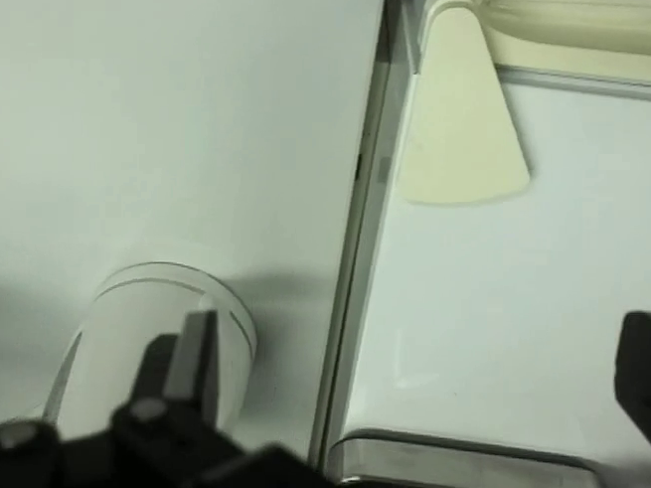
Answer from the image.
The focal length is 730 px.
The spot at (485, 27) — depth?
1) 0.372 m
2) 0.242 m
1) 0.372 m
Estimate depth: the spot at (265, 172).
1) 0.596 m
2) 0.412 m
1) 0.596 m
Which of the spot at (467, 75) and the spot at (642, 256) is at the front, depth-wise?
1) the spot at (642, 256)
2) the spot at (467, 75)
2) the spot at (467, 75)
